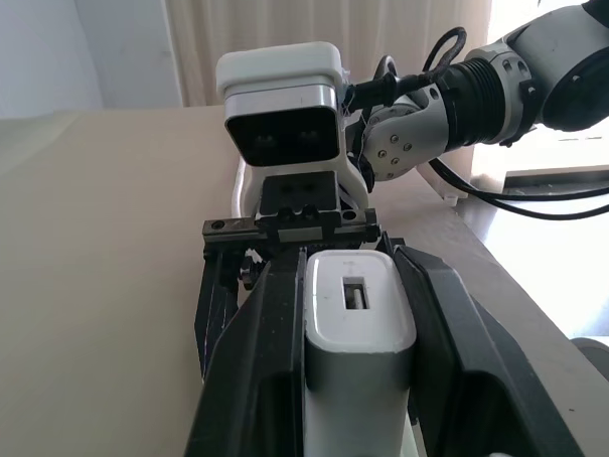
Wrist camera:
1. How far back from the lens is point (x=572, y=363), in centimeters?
Approximately 17.3 centimeters.
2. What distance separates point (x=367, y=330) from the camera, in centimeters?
Approximately 7.4 centimeters.
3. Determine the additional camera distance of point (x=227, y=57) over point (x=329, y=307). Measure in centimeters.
Approximately 6.0 centimeters.
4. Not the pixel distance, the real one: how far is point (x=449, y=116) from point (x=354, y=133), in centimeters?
Approximately 6.3 centimeters.
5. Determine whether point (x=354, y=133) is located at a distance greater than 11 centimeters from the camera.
Yes.
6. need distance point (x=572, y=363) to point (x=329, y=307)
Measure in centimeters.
Approximately 15.4 centimeters.
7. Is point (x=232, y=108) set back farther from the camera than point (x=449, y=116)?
No.
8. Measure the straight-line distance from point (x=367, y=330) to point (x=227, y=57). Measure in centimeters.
Approximately 11.0 centimeters.
